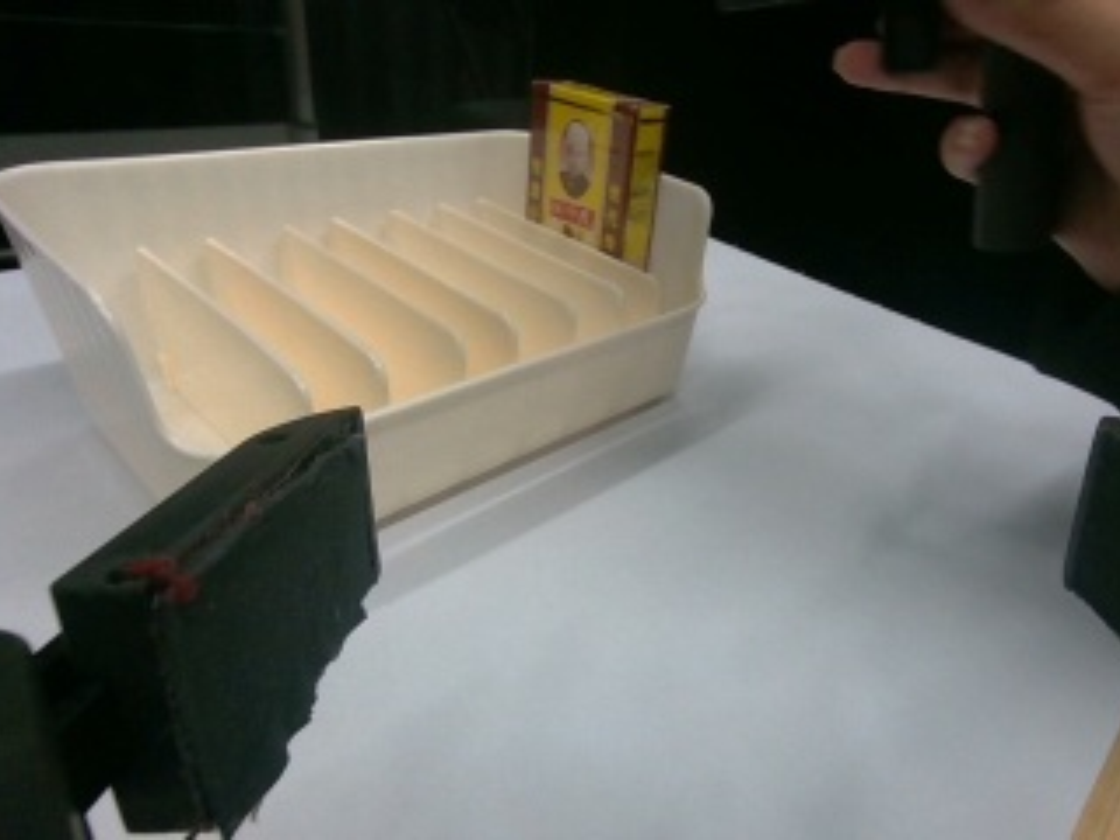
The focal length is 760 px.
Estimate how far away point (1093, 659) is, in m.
0.251
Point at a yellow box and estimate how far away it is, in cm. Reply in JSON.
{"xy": [596, 127], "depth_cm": 32.0}
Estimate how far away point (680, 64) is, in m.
1.073
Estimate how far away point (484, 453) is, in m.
0.276
